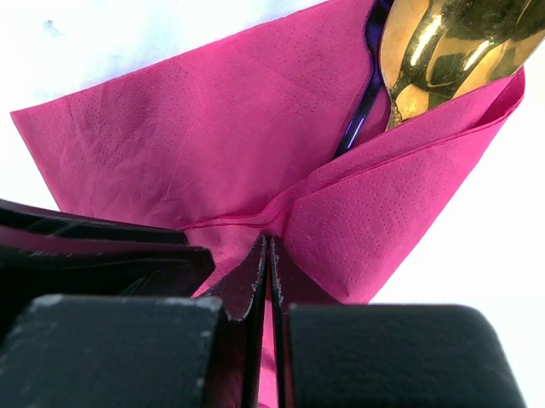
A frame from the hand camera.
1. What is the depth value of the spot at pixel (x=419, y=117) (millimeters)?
109 mm
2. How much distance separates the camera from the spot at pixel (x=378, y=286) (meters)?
0.128 m
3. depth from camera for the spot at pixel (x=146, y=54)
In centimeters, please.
13.2 cm
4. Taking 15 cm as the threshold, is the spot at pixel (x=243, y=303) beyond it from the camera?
No
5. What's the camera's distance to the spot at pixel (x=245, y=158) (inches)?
5.4 in
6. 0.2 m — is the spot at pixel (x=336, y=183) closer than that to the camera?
Yes
